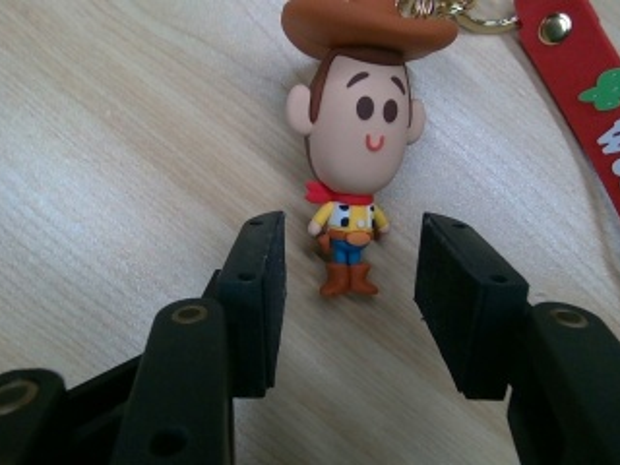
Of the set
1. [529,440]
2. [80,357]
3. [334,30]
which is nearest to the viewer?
[529,440]

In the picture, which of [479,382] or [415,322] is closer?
[479,382]

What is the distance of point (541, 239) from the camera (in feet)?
0.388

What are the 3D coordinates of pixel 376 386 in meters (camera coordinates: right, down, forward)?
(0.018, 0.042, 0.115)

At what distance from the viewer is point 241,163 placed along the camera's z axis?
0.382ft

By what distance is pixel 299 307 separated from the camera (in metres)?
0.115

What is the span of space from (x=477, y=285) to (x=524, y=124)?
71 millimetres

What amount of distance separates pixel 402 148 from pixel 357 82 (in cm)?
1.7

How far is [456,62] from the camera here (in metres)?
0.119

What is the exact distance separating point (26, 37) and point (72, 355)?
8.8 cm

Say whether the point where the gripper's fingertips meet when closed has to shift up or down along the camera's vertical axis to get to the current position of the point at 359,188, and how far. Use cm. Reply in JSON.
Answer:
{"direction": "up", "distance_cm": 1.8}

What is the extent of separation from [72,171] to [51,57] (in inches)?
1.27

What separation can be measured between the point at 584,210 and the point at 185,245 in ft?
0.372

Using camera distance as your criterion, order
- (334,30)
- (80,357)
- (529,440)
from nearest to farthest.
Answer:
1. (529,440)
2. (334,30)
3. (80,357)

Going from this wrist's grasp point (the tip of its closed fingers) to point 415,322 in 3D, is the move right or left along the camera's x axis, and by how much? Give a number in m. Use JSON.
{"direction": "right", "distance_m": 0.019}

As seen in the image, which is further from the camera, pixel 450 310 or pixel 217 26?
pixel 217 26

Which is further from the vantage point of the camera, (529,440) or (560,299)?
(560,299)

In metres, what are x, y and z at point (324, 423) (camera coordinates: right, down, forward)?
(0.004, 0.052, 0.114)

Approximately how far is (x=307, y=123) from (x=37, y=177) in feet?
0.257

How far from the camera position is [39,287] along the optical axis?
113mm

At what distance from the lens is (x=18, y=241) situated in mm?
114

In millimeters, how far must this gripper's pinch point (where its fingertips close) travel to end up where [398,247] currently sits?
15

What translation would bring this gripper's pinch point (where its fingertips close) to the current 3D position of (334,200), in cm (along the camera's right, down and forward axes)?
(-0.5, -1.6, -2.0)

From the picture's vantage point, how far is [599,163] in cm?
11.5

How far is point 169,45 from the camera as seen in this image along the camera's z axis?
0.384ft

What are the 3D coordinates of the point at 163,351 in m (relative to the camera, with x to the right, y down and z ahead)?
(-0.021, 0.017, 0.061)

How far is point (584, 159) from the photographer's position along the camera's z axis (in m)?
0.120
